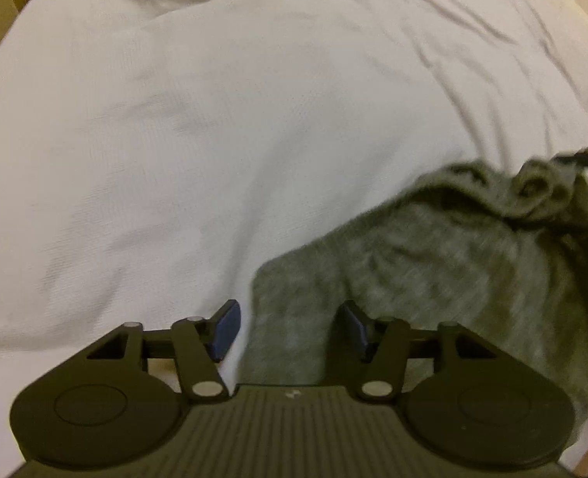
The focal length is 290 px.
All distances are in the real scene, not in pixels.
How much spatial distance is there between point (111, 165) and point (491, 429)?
0.220m

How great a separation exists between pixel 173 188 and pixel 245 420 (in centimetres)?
14.5

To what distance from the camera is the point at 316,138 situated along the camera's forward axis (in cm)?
18.8

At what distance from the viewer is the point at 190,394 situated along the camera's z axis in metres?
0.058

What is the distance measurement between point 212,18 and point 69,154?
17.5cm

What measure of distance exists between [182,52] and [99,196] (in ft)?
0.443

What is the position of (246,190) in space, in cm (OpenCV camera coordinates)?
(-2.8, -2.9, 17.1)

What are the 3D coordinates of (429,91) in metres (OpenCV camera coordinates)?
(0.128, -0.140, 0.226)

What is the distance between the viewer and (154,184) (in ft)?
0.532

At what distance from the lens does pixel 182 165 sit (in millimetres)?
168

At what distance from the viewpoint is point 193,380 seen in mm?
63

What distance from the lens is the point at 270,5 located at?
21.9 centimetres

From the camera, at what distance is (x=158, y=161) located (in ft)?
0.545

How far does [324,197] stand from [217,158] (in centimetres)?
7.1

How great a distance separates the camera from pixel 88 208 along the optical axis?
150 millimetres

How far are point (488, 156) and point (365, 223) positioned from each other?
16.6cm

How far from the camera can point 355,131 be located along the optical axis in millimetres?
195

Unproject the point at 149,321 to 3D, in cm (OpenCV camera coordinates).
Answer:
(-8.1, 4.6, 14.3)
